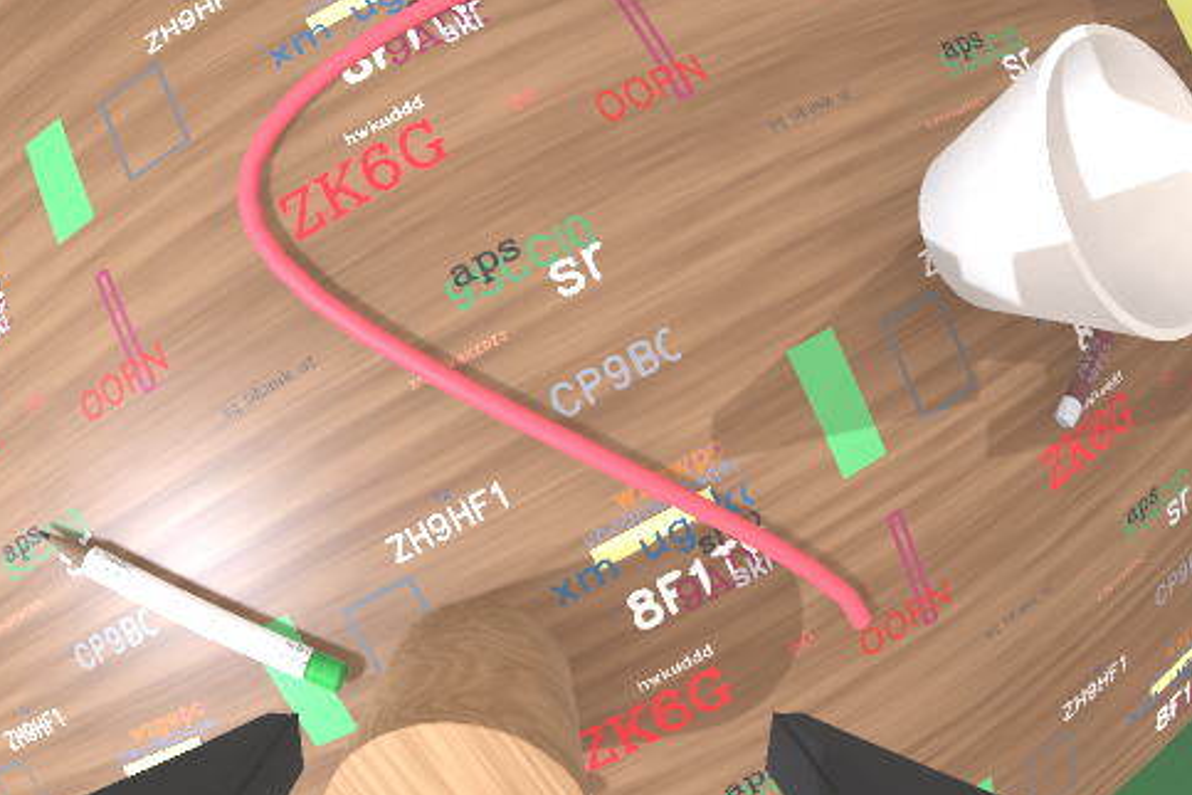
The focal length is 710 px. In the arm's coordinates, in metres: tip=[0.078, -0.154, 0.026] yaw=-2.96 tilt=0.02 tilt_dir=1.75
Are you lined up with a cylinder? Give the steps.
Cylinder: pixel (465, 776)
Spot straight below the gripper: (530, 566)
Offset right in the picture ≈ -0.013 m
Offset up in the picture ≈ -0.023 m
Picture right, in the arm's axes = (cos(yaw), sin(yaw)) = (cos(-2.96), sin(-2.96)) = (-0.984, -0.181)
Picture up, in the arm's axes = (-sin(yaw), cos(yaw)) = (0.181, -0.984)
Move = offset right × picture right + offset up × picture up = -0.013 × (-0.984, -0.181) + (-0.023) × (0.181, -0.984) = (0.009, 0.025) m
Goal = tip + move = (0.078, -0.154) + (0.009, 0.025) = (0.087, -0.129) m
Length of the move = √(0.009² + 0.025²) = 0.027 m
Lined up (within 0.02 m)? 0.027 ≥ 0.02, so no
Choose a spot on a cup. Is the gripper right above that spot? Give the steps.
Cup: pixel (1109, 193)
Spot straight below the gripper: (530, 566)
Offset right in the picture ≈ 0.180 m
Offset up in the picture ≈ 0.117 m
Picture right, in the arm's axes = (cos(yaw), sin(yaw)) = (cos(-2.96), sin(-2.96)) = (-0.984, -0.181)
Picture up, in the arm's axes = (-sin(yaw), cos(yaw)) = (0.181, -0.984)
Move = offset right × picture right + offset up × picture up = 0.180 × (-0.984, -0.181) + 0.117 × (0.181, -0.984) = (-0.156, -0.148) m
Goal = tip + move = (0.078, -0.154) + (-0.156, -0.148) = (-0.078, -0.302) m
Length of the move = √((-0.156)² + (-0.148)²) = 0.215 m
Lined up (within 0.02 m)? 0.215 ≥ 0.02, so no
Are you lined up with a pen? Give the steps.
Pen: pixel (203, 616)
Spot straight below the gripper: (530, 566)
Offset right in the picture ≈ -0.099 m
Offset up in the picture ≈ -0.017 m
Picture right, in the arm's axes = (cos(yaw), sin(yaw)) = (cos(-2.96), sin(-2.96)) = (-0.984, -0.181)
Picture up, in the arm's axes = (-sin(yaw), cos(yaw)) = (0.181, -0.984)
Move = offset right × picture right + offset up × picture up = -0.099 × (-0.984, -0.181) + (-0.017) × (0.181, -0.984) = (0.094, 0.035) m
Goal = tip + move = (0.078, -0.154) + (0.094, 0.035) = (0.172, -0.119) m
Length of the move = √(0.094² + 0.035²) = 0.100 m
Lined up (within 0.02 m)? 0.100 ≥ 0.02, so no
